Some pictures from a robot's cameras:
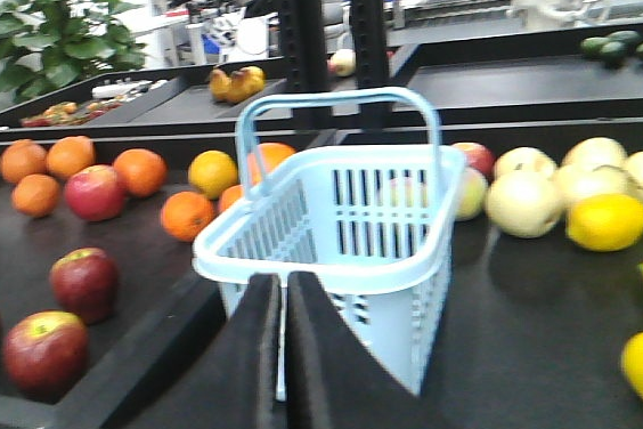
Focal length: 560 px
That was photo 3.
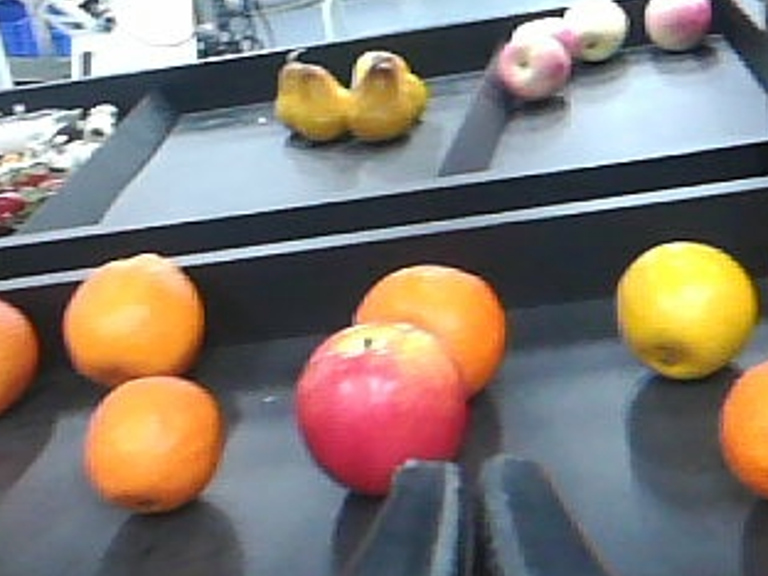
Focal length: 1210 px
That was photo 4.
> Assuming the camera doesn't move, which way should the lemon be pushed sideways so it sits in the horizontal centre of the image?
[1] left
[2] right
1
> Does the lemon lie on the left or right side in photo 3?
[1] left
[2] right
2
